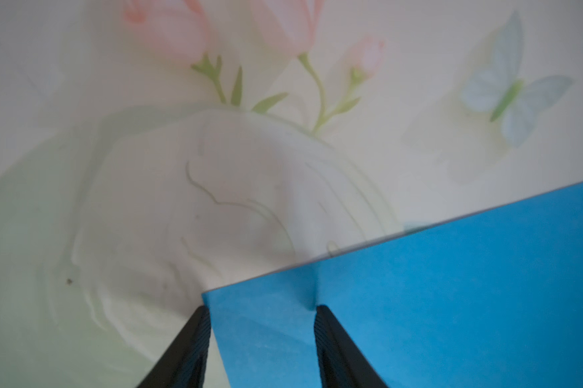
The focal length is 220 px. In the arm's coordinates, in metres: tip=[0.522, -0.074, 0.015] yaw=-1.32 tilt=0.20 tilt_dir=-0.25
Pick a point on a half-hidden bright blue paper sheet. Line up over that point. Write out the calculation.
Half-hidden bright blue paper sheet: pixel (461, 305)
Going straight down, the gripper lands at: (265, 315)
Error right in the image ≈ 0.095 m
Error up in the image ≈ -0.005 m (measured parallel to the ground, though from here the point appears above the landing spot)
Image right, in the arm's axes = (cos(yaw), sin(yaw)) = (cos(-1.32), sin(-1.32)) = (0.248, -0.969)
Image up, in the arm's axes = (-sin(yaw), cos(yaw)) = (0.969, 0.248)
Move = error right × image right + error up × image up = 0.095 × (0.248, -0.969) + (-0.005) × (0.969, 0.248) = (0.019, -0.093) m
Goal = tip + move = (0.522, -0.074) + (0.019, -0.093) = (0.541, -0.167) m
Length of the move = √(0.019² + (-0.093)²) = 0.095 m
Lined up to begin with (within 0.02 m)? 0.095 ≥ 0.02, so no
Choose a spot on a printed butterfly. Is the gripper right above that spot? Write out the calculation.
Printed butterfly: pixel (497, 93)
Going straight down, the gripper lands at: (265, 315)
Error right in the image ≈ 0.089 m
Error up in the image ≈ 0.085 m
Image right, in the arm's axes = (cos(yaw), sin(yaw)) = (cos(-1.32), sin(-1.32)) = (0.248, -0.969)
Image up, in the arm's axes = (-sin(yaw), cos(yaw)) = (0.969, 0.248)
Move = error right × image right + error up × image up = 0.089 × (0.248, -0.969) + 0.085 × (0.969, 0.248) = (0.104, -0.065) m
Goal = tip + move = (0.522, -0.074) + (0.104, -0.065) = (0.626, -0.139) m
Length of the move = √(0.104² + (-0.065)²) = 0.123 m
Lined up (within 0.02 m)? 0.123 ≥ 0.02, so no
